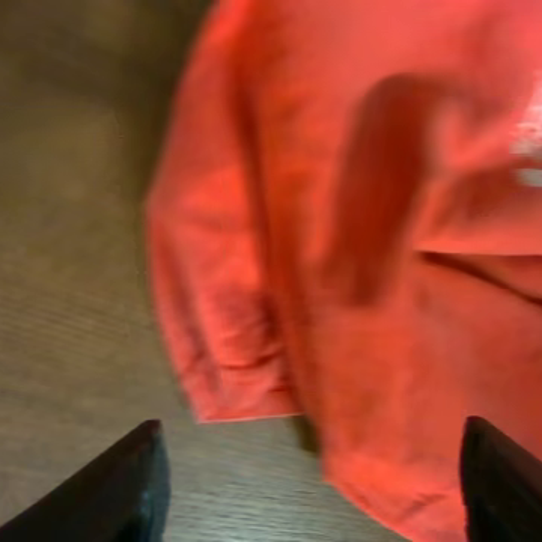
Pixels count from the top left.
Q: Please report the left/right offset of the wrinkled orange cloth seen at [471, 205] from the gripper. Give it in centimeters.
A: Probably 6.8 cm right.
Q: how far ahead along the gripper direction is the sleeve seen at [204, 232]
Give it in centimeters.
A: 6.6 cm or so.
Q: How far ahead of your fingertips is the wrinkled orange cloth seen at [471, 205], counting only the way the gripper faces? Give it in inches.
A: The wrinkled orange cloth seen at [471, 205] is 5.3 in ahead.
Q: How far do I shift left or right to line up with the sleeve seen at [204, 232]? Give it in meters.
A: Maybe 0.033 m left.
